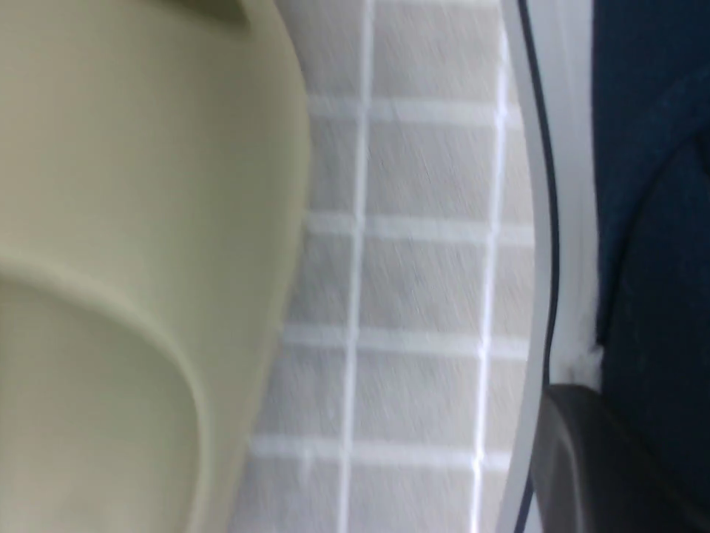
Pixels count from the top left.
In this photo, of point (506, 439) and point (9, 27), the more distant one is point (506, 439).
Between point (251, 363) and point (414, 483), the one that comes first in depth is point (251, 363).
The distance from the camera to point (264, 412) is 24.8 centimeters.
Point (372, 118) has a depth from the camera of 24.3 centimeters.
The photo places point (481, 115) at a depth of 24.3 centimeters.
